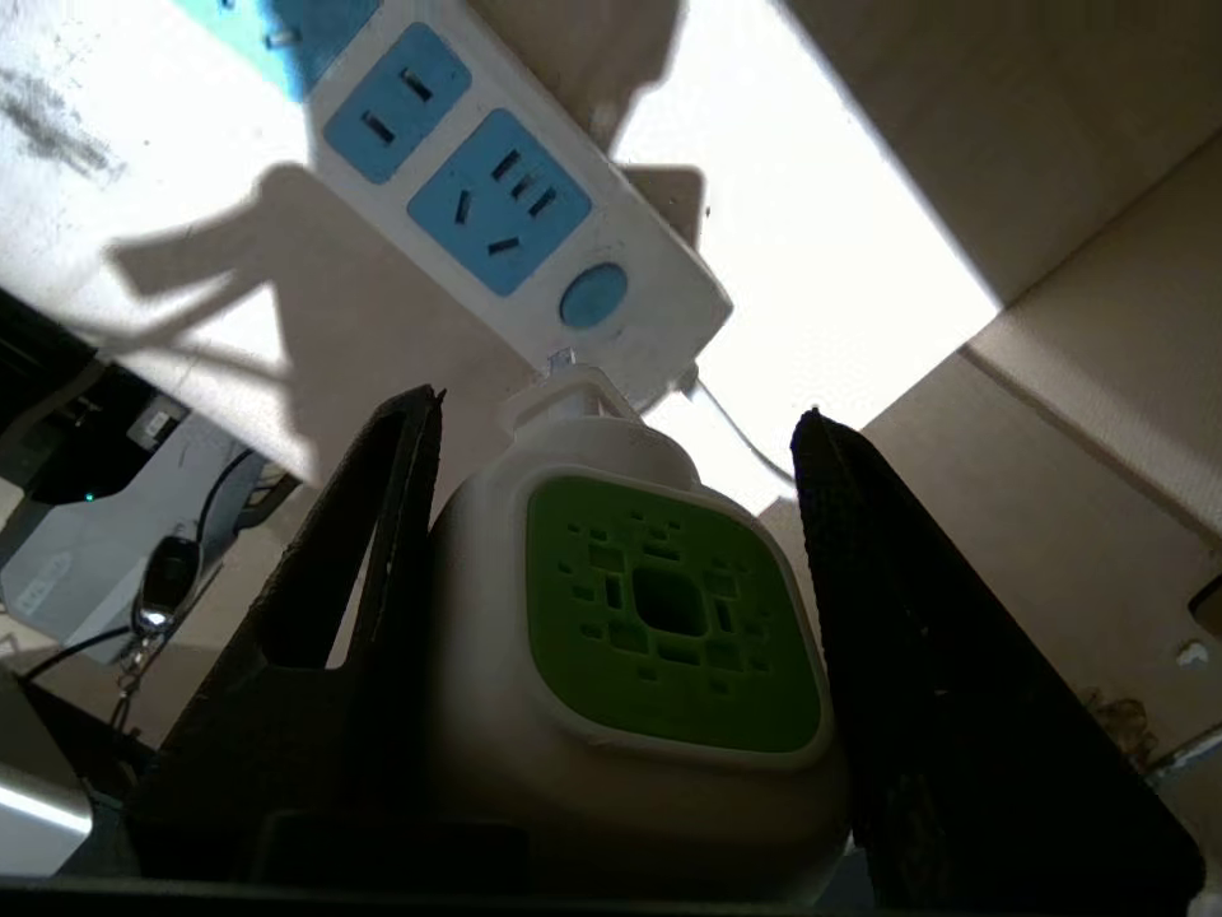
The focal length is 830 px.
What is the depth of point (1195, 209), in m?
0.243
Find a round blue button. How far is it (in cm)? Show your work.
Location: (593, 294)
Edges: (565, 324), (620, 268)
Span in pixels = √((620 − 565)² + (324 − 268)²) = 78 px
Physical span ≈ 2.1 cm
Distance = focal length × physical span ÷ span in pixels = 830 × 2.1 ÷ 78 = 22.3 cm
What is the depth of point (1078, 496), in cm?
143.2
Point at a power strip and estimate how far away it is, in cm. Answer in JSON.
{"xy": [547, 242], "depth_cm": 20.9}
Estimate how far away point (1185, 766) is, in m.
1.853
